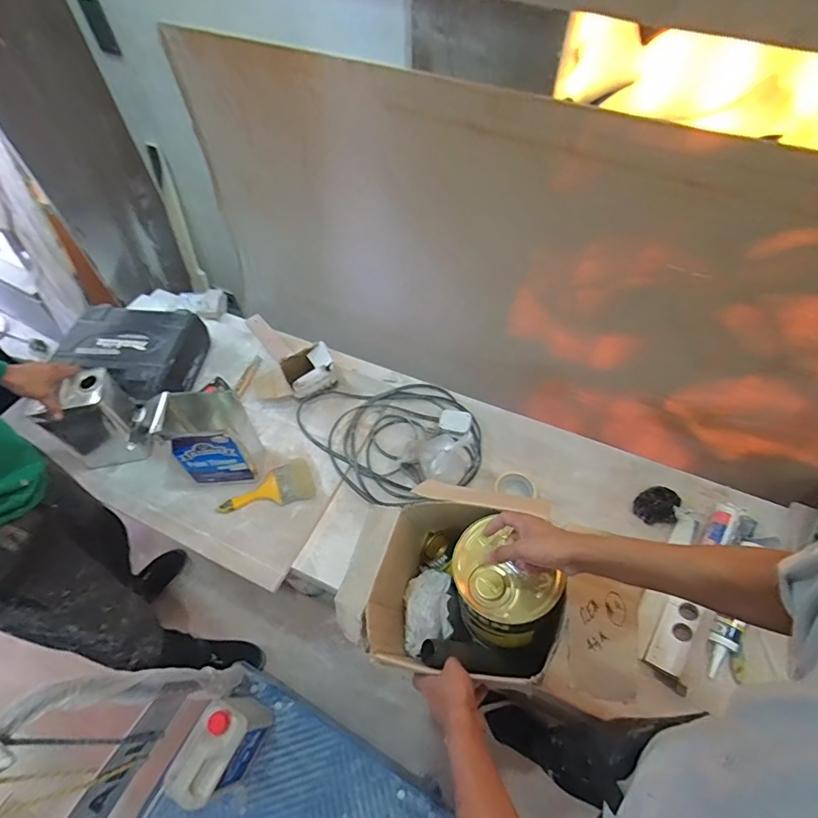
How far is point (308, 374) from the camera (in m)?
1.311
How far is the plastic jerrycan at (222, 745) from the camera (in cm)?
110.8
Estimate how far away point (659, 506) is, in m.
1.136
